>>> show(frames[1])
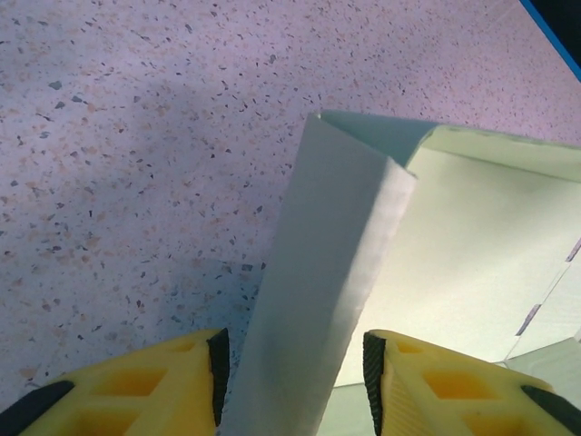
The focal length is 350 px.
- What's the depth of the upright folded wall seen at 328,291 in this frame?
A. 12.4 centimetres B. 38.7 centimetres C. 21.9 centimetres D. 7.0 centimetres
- D. 7.0 centimetres
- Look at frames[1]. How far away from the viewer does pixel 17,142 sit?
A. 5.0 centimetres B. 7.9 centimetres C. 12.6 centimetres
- C. 12.6 centimetres
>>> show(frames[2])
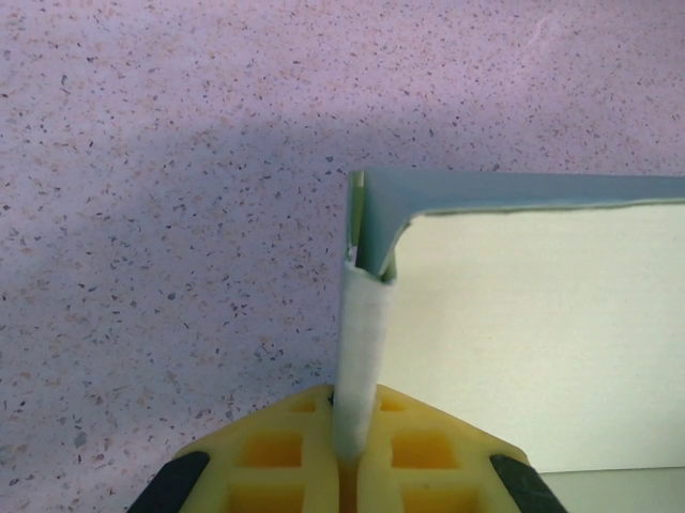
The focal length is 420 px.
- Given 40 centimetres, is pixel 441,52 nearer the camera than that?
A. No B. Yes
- B. Yes
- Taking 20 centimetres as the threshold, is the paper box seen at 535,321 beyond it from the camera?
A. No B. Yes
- A. No
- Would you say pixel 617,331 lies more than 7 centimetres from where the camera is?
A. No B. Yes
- B. Yes
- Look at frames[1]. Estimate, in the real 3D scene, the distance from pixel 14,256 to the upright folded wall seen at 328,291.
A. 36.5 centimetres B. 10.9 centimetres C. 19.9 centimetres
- B. 10.9 centimetres
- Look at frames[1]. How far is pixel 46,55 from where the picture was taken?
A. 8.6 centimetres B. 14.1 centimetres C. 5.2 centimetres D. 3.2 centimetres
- B. 14.1 centimetres
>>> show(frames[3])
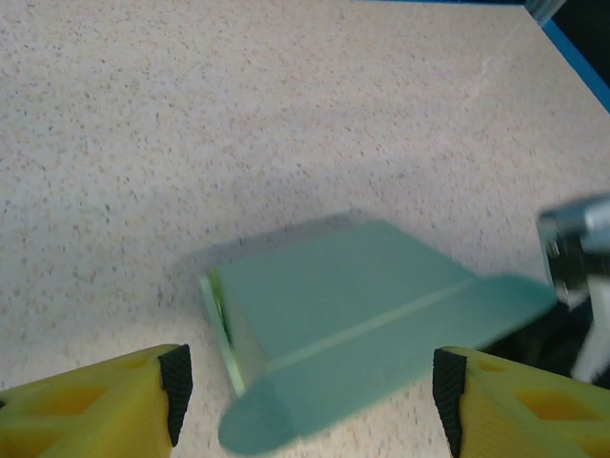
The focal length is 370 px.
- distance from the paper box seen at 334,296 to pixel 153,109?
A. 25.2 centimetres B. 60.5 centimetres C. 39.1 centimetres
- A. 25.2 centimetres
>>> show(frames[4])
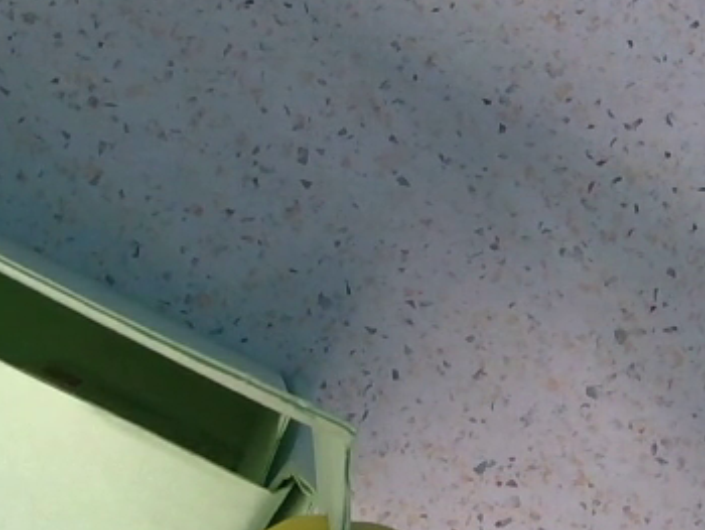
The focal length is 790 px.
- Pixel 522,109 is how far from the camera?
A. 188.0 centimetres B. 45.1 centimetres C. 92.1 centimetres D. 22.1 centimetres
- D. 22.1 centimetres
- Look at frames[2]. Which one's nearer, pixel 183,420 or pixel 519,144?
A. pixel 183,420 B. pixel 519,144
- A. pixel 183,420
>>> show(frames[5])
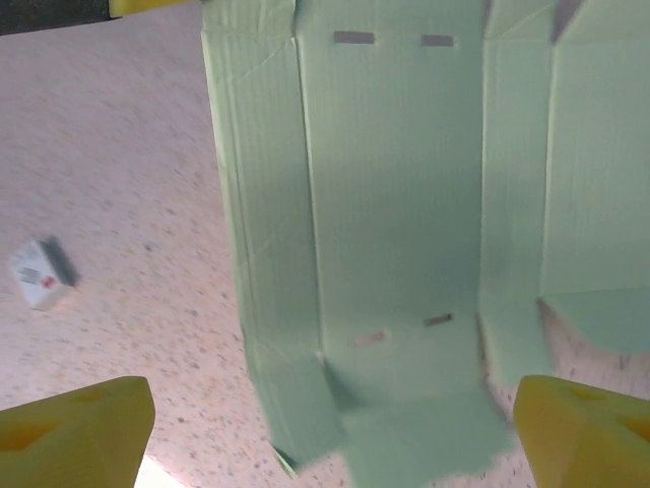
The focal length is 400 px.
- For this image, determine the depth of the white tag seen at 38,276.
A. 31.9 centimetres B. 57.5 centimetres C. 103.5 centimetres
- A. 31.9 centimetres
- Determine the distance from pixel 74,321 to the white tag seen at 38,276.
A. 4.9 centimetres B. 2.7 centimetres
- A. 4.9 centimetres
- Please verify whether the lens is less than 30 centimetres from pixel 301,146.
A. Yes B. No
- A. Yes
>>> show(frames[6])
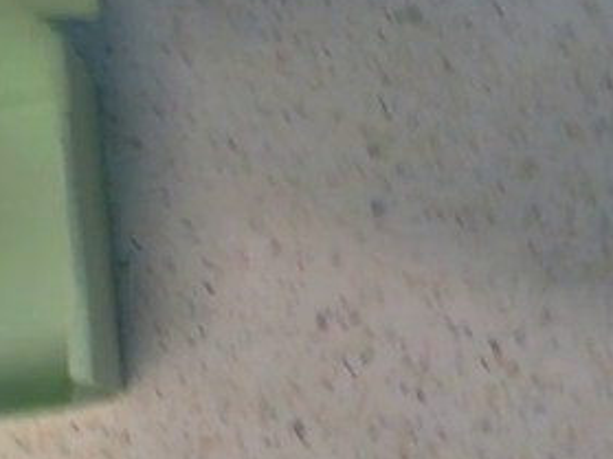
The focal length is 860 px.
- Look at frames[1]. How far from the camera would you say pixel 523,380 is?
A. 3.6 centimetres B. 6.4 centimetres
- B. 6.4 centimetres
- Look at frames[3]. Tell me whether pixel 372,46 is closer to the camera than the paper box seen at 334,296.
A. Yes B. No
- B. No
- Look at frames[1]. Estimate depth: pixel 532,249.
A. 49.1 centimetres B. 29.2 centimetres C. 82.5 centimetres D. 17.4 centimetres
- D. 17.4 centimetres
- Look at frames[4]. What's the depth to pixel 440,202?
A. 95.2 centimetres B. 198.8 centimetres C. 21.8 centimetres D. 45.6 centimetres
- C. 21.8 centimetres
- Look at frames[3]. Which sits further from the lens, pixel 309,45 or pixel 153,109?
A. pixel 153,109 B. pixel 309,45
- B. pixel 309,45
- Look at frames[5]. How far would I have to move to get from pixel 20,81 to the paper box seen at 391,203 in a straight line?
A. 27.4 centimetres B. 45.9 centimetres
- B. 45.9 centimetres
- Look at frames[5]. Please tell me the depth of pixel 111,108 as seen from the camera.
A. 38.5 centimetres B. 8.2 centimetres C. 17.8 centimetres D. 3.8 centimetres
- A. 38.5 centimetres
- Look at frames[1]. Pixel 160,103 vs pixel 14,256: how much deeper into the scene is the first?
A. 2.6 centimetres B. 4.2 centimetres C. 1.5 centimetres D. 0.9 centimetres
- B. 4.2 centimetres
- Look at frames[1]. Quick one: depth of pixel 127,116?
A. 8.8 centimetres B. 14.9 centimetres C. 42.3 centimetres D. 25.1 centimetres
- B. 14.9 centimetres
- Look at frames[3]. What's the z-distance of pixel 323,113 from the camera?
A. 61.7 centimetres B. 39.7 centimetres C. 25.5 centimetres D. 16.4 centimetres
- B. 39.7 centimetres
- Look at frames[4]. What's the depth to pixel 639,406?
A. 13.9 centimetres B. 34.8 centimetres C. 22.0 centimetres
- C. 22.0 centimetres
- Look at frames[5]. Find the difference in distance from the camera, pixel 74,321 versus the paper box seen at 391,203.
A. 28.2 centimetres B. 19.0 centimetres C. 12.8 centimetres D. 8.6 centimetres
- C. 12.8 centimetres
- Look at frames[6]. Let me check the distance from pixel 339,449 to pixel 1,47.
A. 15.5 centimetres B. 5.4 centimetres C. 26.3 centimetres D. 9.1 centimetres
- A. 15.5 centimetres
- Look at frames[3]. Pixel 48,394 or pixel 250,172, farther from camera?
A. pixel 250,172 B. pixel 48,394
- A. pixel 250,172
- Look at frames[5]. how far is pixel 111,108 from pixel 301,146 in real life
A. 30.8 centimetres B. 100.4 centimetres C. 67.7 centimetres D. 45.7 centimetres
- A. 30.8 centimetres
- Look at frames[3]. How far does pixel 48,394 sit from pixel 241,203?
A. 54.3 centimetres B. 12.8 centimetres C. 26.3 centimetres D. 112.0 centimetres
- C. 26.3 centimetres
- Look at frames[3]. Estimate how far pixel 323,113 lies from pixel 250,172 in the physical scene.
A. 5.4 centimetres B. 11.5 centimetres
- B. 11.5 centimetres
